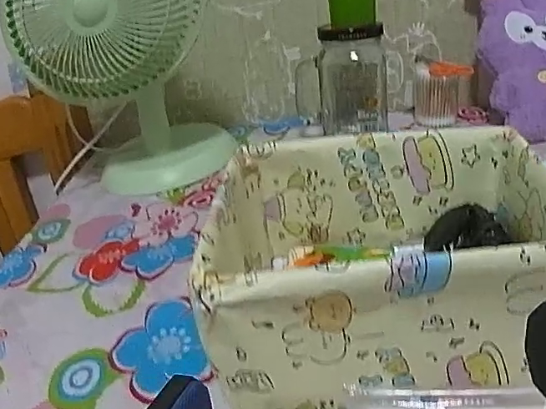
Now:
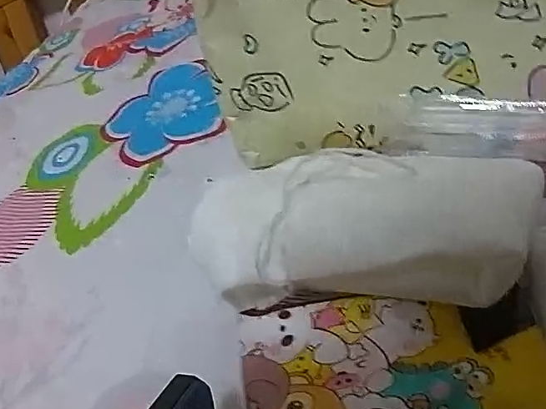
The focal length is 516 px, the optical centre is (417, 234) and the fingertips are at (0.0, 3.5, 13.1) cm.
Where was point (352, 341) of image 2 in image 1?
out of view
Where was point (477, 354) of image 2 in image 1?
out of view
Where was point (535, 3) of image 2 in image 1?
[450, 319]
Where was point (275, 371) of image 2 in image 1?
out of view
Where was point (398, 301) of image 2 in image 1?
out of view
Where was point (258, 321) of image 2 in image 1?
out of view
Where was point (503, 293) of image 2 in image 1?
out of view
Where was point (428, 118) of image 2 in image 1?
out of view
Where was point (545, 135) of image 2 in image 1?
out of view
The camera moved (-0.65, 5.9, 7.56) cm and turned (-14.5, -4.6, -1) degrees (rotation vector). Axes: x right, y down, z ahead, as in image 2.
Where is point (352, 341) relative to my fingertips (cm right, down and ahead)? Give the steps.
Match in image 1: out of view, so can't triangulate
Estimated depth ~ 12.2 cm
Right of the camera = (x - centre x) * depth / focal length = (352 - 417) * 12.2 / 516 = -1.5 cm
Down from the camera = (y - centre y) * depth / focal length = (341 - 234) * 12.2 / 516 = 2.5 cm
Offset = (right, down, depth) - fingertips = (-1.5, 2.5, 12.2) - (0.0, 3.5, 13.1) = (-1.5, -1.0, -0.9) cm
Would the fingertips close on that exact spot? maybe
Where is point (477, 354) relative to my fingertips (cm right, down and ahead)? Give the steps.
Match in image 1: out of view, so can't triangulate
Estimated depth ~ 11.5 cm
Right of the camera = (x - centre x) * depth / focal length = (477 - 417) * 11.5 / 516 = 1.3 cm
Down from the camera = (y - centre y) * depth / focal length = (354 - 234) * 11.5 / 516 = 2.7 cm
Offset = (right, down, depth) - fingertips = (1.3, 2.7, 11.5) - (0.0, 3.5, 13.1) = (1.3, -0.8, -1.6) cm
Would the fingertips close on that exact spot? maybe
